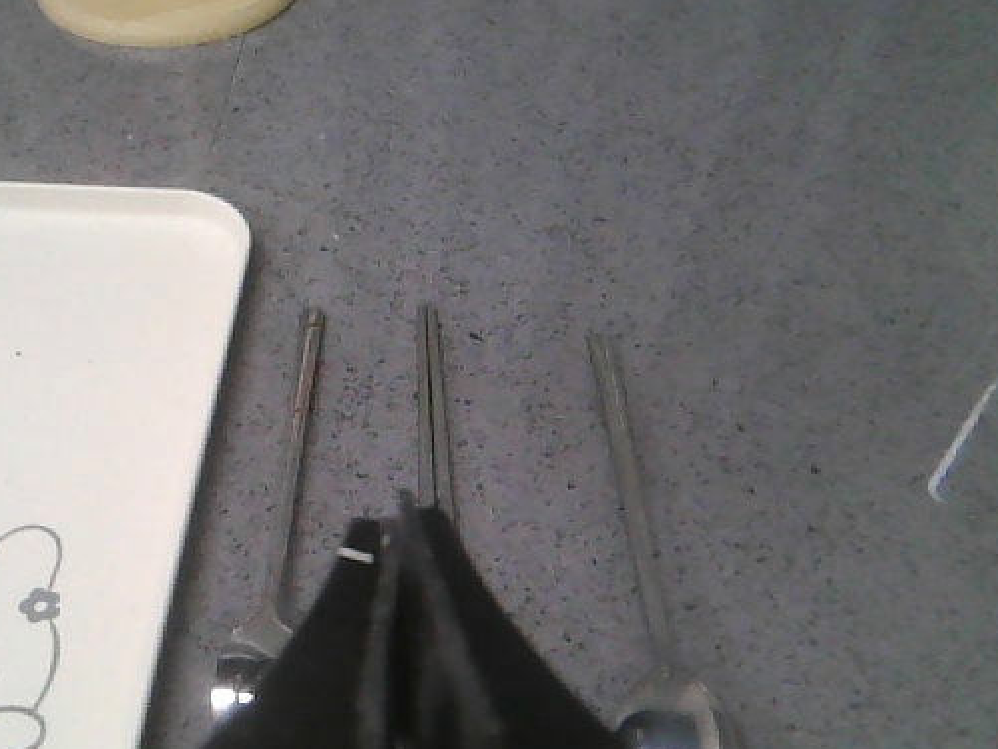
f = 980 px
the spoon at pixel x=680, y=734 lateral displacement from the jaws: Right 3.1 in
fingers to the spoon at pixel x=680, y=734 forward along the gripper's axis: 4.7 in
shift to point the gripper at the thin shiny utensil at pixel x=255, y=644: Left 1.6 in, down 4.7 in
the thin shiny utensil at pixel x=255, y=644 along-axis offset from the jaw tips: 5.5 in
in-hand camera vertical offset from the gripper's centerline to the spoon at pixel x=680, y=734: Down 5.1 in
